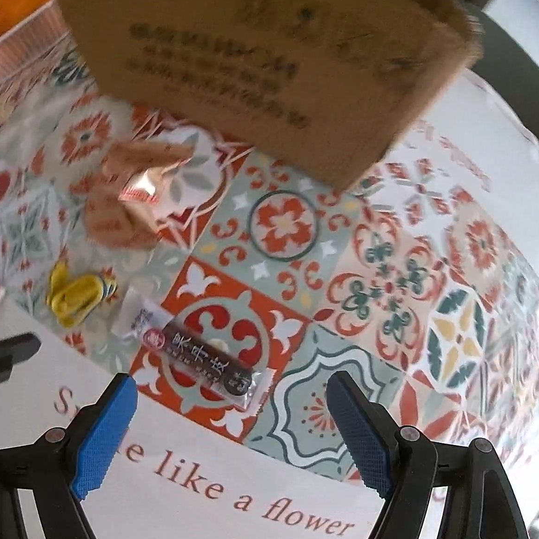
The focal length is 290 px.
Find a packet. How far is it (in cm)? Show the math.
Pixel: (144, 321)
Edges: (121, 309), (252, 397)
Span in the image = sqrt((252 - 121)^2 + (397 - 309)^2) = 158 px
Physical span: about 10.1 cm
Depth = focal length * physical span / span in the image = 290 * 10.1 / 158 = 18.5 cm
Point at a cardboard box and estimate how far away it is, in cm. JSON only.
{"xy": [317, 71], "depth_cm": 9.6}
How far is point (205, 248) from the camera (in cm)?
19.1
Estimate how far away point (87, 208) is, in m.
0.18
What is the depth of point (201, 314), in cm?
18.9
